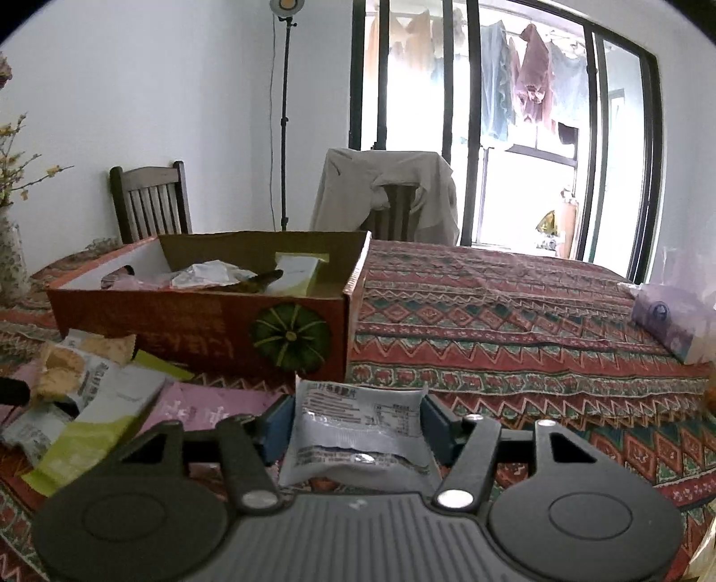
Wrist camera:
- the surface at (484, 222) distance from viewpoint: 3.278 meters
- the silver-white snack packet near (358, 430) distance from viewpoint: 0.119 meters
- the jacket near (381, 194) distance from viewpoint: 1.135 meters
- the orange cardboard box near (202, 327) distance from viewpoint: 0.227 meters
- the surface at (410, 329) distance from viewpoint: 0.325 meters
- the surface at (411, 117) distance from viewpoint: 1.773 meters
